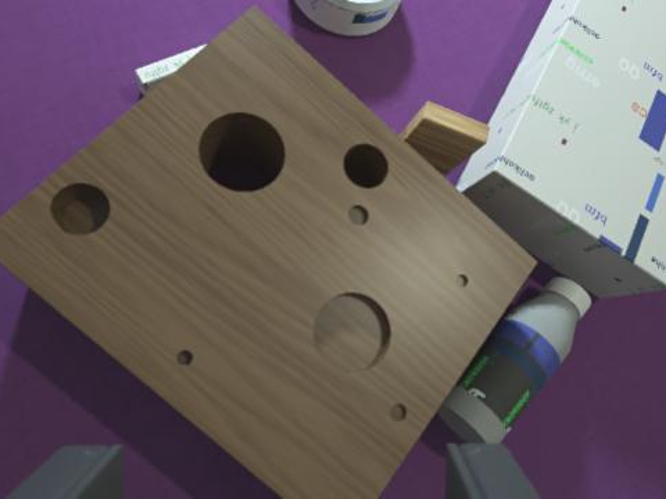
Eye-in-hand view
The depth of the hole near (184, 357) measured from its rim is 0.6 centimeters.
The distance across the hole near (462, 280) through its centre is 0.7 centimeters.
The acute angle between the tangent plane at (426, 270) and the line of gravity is 90 deg.
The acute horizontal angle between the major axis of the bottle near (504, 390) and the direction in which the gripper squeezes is 45 deg.
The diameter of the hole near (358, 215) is 1.1 centimeters.
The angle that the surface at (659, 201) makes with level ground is 0 deg.
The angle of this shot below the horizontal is 73 deg.
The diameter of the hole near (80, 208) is 2.5 centimeters.
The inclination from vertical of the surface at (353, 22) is 0 deg.
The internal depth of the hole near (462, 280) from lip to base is 0.3 centimeters.
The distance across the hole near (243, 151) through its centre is 4.3 centimeters.
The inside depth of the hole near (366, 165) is 3.7 centimeters.
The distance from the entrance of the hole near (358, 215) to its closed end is 0.4 centimeters.
